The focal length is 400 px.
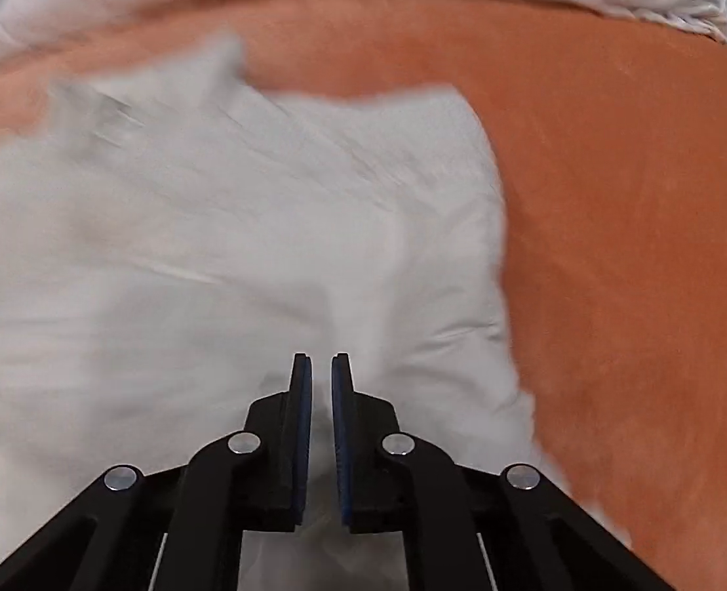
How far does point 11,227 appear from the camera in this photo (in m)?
0.173

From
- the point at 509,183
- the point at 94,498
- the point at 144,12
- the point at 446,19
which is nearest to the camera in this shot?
the point at 94,498

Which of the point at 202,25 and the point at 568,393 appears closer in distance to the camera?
the point at 568,393

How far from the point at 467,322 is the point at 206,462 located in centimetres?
10.0

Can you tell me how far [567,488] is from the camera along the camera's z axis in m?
0.135

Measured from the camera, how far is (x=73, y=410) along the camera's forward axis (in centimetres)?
12.2

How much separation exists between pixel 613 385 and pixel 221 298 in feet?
0.577

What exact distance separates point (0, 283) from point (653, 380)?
34.1cm

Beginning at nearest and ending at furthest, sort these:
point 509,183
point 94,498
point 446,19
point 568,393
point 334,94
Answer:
point 94,498, point 568,393, point 509,183, point 334,94, point 446,19

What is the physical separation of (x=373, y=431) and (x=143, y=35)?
0.623 meters

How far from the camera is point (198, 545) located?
0.164ft

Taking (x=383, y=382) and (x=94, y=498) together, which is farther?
(x=383, y=382)

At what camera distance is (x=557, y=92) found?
0.290m

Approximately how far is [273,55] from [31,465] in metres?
0.382

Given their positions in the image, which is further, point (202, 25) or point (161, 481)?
point (202, 25)

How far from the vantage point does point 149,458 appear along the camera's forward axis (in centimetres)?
11.7

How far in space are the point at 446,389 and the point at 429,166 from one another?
0.098m

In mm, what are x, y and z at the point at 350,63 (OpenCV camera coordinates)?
(-8, -203, 314)

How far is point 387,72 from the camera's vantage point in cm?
30.3

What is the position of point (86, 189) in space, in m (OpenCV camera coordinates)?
(-0.156, -0.058, 0.185)

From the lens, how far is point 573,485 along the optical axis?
0.445 feet

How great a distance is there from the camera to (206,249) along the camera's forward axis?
16.3 centimetres

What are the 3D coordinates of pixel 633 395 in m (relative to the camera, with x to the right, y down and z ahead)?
(0.126, 0.048, 0.153)
